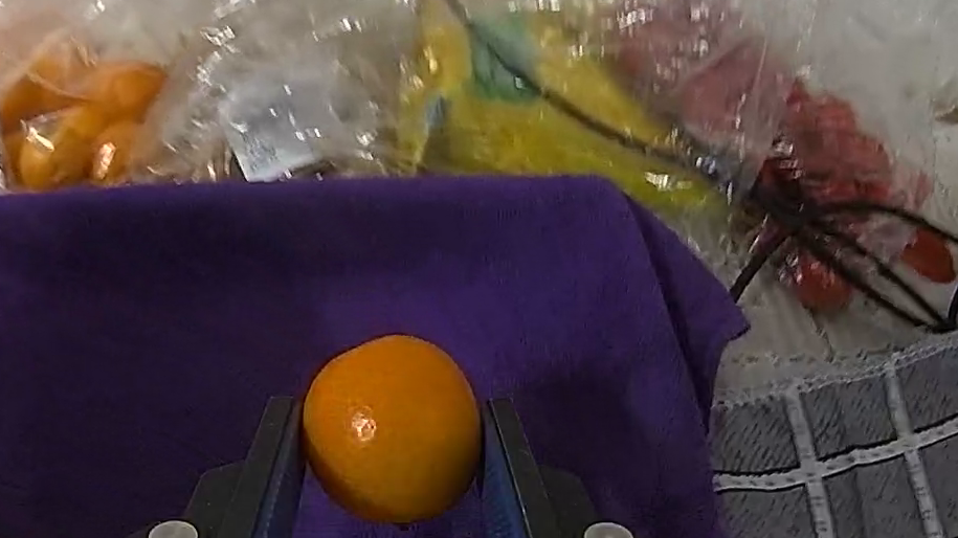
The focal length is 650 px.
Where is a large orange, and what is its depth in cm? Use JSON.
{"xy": [392, 435], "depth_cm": 10.3}
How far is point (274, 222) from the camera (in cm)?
20.4
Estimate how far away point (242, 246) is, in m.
0.207
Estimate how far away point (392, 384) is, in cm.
10.7
